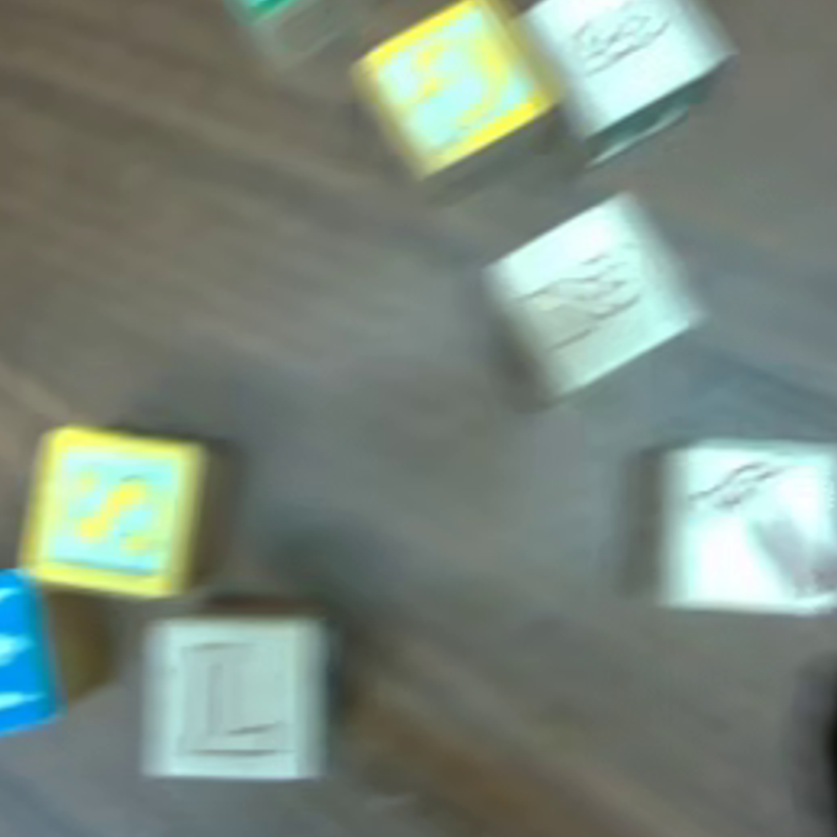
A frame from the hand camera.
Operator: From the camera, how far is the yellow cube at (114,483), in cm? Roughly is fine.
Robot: Around 21 centimeters
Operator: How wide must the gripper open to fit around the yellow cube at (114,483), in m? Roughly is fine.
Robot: Around 0.03 meters
